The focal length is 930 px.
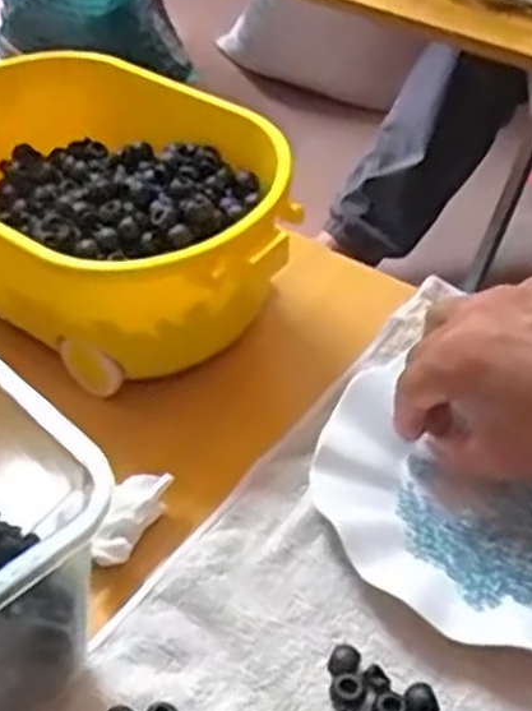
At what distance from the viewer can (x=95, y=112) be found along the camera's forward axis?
0.597 meters

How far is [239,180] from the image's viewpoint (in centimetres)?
55.2

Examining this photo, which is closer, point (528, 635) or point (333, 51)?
point (528, 635)

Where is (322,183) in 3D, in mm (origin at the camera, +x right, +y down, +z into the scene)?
(113, -348, 1904)

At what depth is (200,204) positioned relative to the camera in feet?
1.696

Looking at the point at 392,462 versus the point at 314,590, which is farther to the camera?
the point at 392,462

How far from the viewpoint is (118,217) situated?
0.525 meters

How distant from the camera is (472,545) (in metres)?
0.444

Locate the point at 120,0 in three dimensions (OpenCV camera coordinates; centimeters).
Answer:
(-23.3, -56.7, 149.4)

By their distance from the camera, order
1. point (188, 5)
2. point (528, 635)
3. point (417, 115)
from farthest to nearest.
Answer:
point (188, 5) → point (417, 115) → point (528, 635)

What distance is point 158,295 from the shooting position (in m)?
0.468

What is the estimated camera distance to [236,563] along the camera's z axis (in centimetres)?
44.8

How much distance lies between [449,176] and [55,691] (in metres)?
0.906

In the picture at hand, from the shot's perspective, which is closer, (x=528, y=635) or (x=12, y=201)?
(x=528, y=635)

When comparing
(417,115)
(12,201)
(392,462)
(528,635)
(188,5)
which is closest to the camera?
(528,635)

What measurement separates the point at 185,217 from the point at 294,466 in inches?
5.82

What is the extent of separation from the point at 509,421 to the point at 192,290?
16.6cm

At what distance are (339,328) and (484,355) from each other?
0.624 feet

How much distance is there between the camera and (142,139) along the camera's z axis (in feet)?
1.947

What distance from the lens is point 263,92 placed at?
1.813 metres

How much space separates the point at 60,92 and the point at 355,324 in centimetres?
23.8

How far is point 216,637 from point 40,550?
0.148 meters

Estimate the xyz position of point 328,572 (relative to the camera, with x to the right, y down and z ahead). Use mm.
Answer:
(30, 103, 443)
